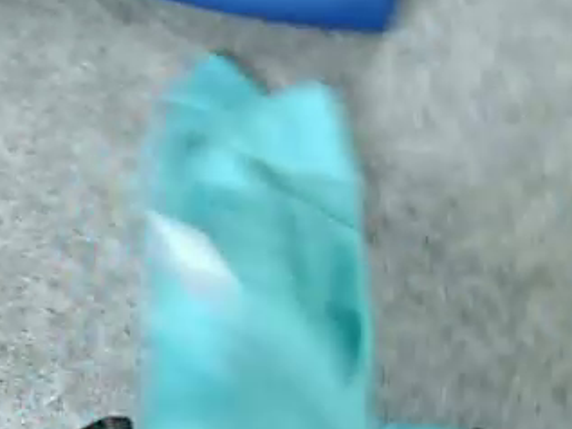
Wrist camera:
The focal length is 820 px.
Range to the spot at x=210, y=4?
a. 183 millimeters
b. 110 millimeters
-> a. 183 millimeters
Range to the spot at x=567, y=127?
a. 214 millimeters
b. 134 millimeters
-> a. 214 millimeters
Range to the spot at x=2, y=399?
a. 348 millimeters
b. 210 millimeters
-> b. 210 millimeters
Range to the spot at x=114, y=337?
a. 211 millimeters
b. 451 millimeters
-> a. 211 millimeters
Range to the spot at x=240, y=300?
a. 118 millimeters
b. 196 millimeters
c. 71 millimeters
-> b. 196 millimeters
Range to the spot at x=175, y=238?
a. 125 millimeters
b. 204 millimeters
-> b. 204 millimeters
